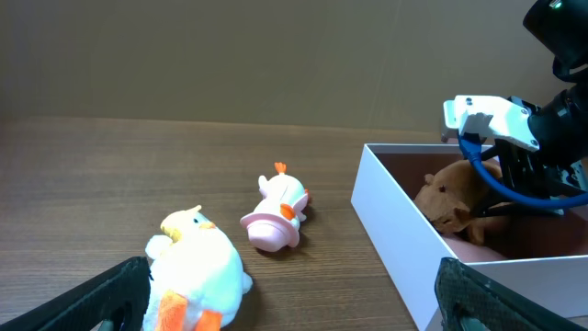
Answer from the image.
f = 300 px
**Question:** A person stands in front of the camera, facing it. Which of their hands, left or right, is farther from the plush at column 454, row 189?
**Answer:** right

**Question:** If I tell you to grab whichever is farther right in the image, which do you take, the plush at column 454, row 189 or the small duck at column 272, row 223?
**Answer:** the plush

